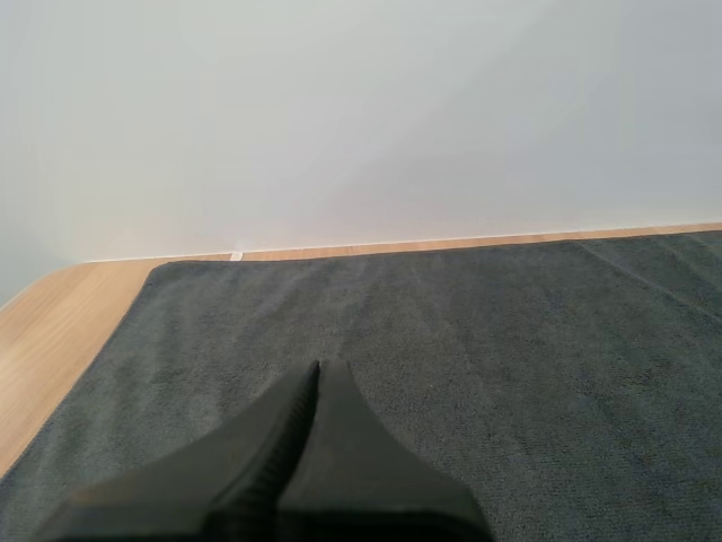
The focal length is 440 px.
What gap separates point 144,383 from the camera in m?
0.319

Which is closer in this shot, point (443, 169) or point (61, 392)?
point (61, 392)

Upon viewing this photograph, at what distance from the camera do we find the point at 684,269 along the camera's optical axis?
40.9 centimetres

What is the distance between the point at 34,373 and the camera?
0.340 meters

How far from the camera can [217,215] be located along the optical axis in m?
0.476

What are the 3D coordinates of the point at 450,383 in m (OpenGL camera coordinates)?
(0.056, -0.078, -0.299)

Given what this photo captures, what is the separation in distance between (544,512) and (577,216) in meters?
0.351

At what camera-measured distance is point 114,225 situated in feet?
1.578

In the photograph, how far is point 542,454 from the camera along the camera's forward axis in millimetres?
247

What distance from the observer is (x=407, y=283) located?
1.350 ft

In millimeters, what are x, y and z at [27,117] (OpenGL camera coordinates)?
(-327, 144, -416)

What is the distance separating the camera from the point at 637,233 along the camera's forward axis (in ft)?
1.563

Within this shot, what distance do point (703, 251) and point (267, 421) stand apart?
50.3cm

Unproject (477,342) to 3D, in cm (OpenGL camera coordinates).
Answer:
(8.3, -5.6, -33.4)

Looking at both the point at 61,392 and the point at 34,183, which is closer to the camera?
the point at 61,392

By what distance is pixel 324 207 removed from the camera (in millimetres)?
474

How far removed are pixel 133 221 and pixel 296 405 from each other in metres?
0.464

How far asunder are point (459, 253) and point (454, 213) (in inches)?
2.07

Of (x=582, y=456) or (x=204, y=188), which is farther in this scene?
(x=204, y=188)

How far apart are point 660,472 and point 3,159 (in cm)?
60.5

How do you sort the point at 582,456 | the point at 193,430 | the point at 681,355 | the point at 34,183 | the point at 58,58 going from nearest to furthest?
the point at 582,456 → the point at 193,430 → the point at 681,355 → the point at 58,58 → the point at 34,183

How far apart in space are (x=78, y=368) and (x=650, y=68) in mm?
562

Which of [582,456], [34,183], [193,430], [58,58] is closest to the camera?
[582,456]
